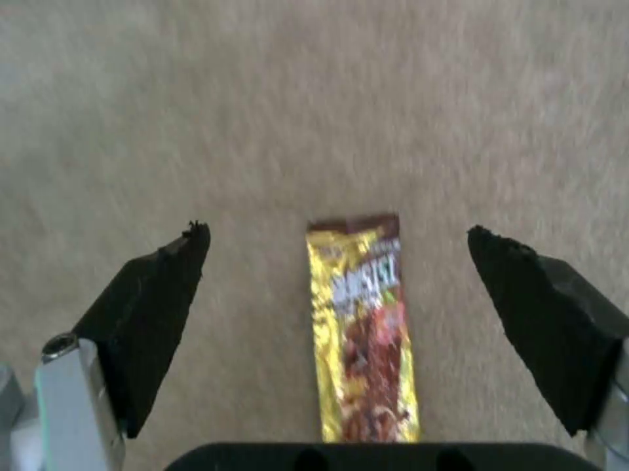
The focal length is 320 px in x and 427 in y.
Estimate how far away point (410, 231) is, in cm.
26.3
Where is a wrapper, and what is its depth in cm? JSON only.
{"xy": [363, 327], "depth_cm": 23.2}
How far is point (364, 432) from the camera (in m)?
0.217
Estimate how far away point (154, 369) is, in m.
0.086
